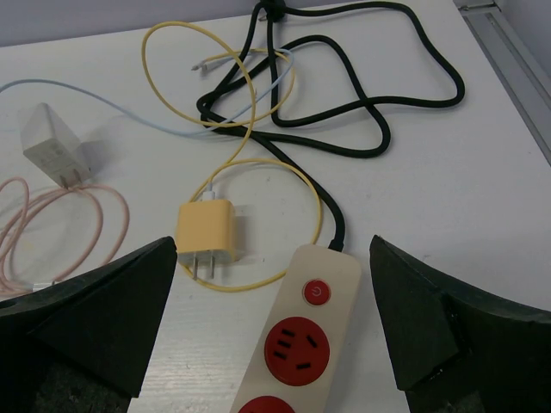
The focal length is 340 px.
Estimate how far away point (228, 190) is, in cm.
29.5
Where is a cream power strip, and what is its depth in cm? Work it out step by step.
Position in the image: (287, 379)
Edges: (266, 324), (338, 354)
Size in the image = sqrt((338 - 266)**2 + (354 - 324)**2) = 78 px
Physical size ~ 4.5 cm
Depth = focal length * physical size / size in the image = 340 * 4.5 / 78 = 19.6 cm
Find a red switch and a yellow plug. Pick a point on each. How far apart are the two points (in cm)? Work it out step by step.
Red switch: pixel (316, 292), depth ~ 20.7 cm
Yellow plug: pixel (205, 231), depth ~ 24.3 cm
Gap across the image ~ 8.3 cm
Depth gap = 24.3 - 20.7 = 3.6 cm
Total distance = sqrt(gap across the image**2 + depth gap**2) = sqrt(8.3**2 + 3.6**2) = 9.0 cm
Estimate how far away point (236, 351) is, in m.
0.222
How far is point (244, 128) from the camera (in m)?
0.319
